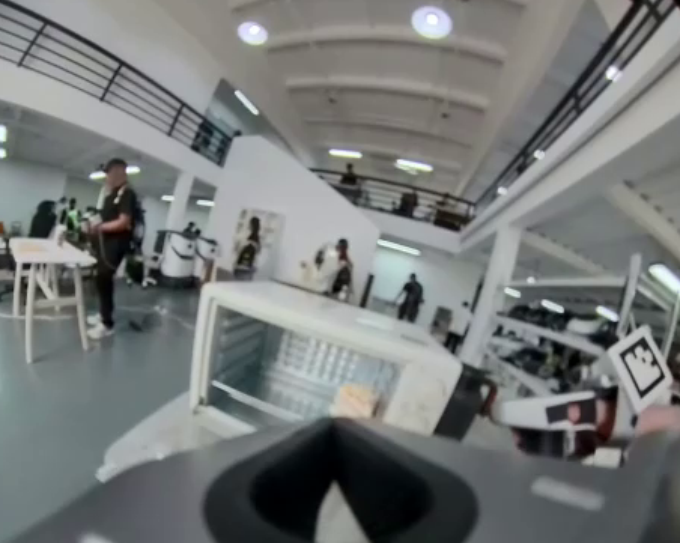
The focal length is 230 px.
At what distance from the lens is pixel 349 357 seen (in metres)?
0.539

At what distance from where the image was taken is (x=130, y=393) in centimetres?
99.8

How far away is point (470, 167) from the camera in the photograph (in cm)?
589.2

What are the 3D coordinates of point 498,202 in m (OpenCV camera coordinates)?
(2.156, -1.000, 2.758)

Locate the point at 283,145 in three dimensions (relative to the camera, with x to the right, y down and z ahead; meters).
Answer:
(-1.825, -4.277, 7.110)

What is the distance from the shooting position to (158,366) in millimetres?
1402

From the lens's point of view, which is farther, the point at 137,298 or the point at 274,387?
the point at 137,298

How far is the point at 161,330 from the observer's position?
1988 mm

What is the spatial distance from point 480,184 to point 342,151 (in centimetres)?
477.5

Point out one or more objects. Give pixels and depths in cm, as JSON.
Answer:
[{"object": "oven", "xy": [297, 358], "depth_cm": 56.8}]

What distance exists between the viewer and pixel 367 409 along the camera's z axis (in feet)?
1.019

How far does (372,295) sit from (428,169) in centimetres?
476.0

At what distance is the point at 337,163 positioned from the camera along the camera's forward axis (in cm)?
868.4

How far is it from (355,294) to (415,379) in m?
3.564

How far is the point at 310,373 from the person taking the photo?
0.553 metres

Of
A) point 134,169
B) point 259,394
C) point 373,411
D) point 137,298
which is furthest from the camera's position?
point 134,169

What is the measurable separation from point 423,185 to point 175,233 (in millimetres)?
8324

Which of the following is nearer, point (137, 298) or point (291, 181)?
point (137, 298)
